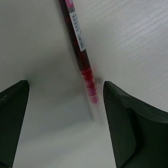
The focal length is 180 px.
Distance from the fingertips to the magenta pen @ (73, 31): 2 inches.
